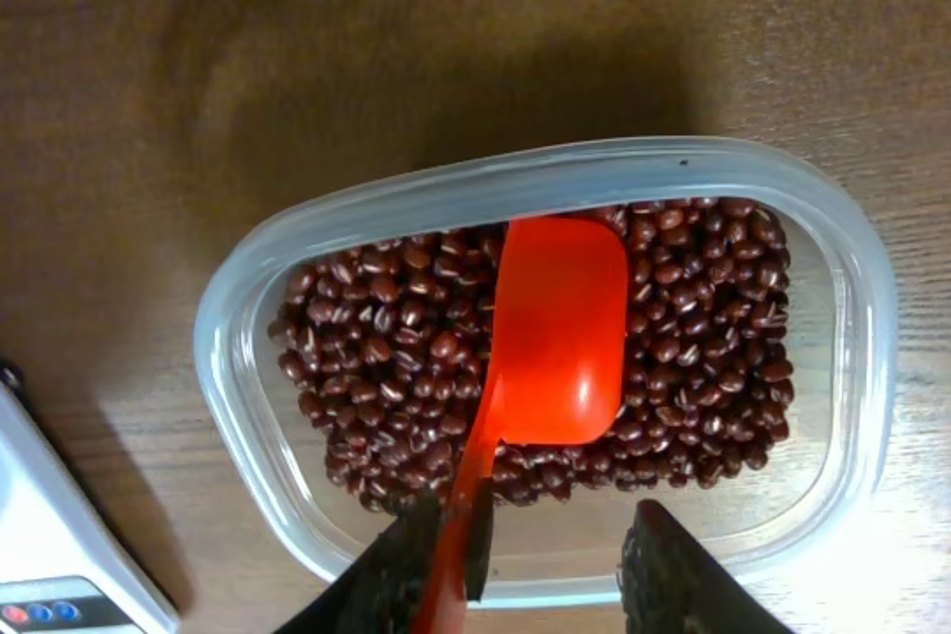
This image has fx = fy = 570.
The white scale near (x=67, y=583): how far in front of the fingers, along the direction the hand points in inches? Answer: 4.2
In this picture, the white scale near (x=67, y=583) is left of the gripper or right? Answer: left
Give me the depth of the orange-red scoop near (x=553, y=381). (Unit: inches) Answer: 5.3
Vertical misalignment, gripper frame, to the white scale near (x=67, y=583): how much and which way in inches? Answer: 5.7 down
